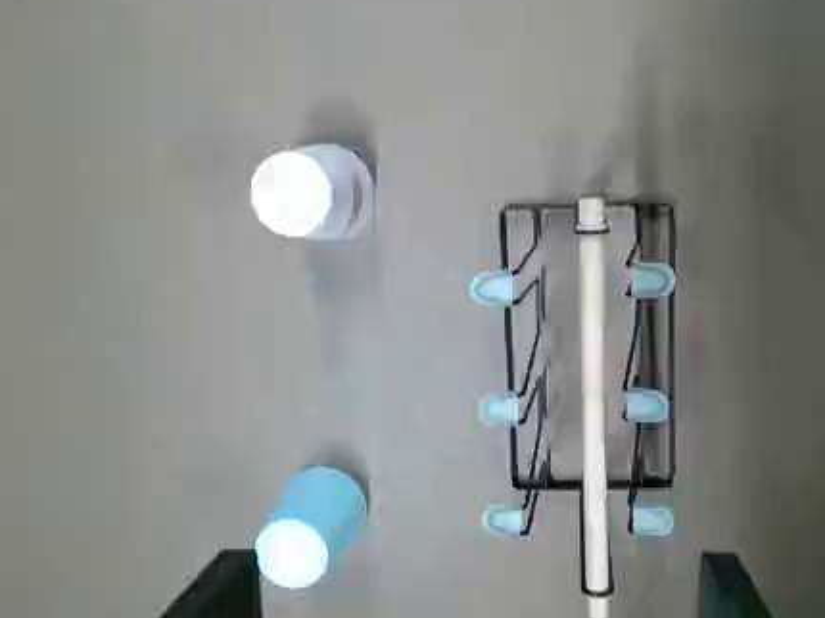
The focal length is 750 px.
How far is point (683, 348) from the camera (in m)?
0.59
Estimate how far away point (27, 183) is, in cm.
59.5
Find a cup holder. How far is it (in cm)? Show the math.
Location: (586, 377)
Edge pixels: (476, 407), (672, 407)
Span in the image = 672 - 476 = 196 px
Real span ≈ 11.5 cm
Depth = focal length × real span / span in the image = 750 × 11.5 / 196 = 44.0 cm
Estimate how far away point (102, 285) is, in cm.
60.8
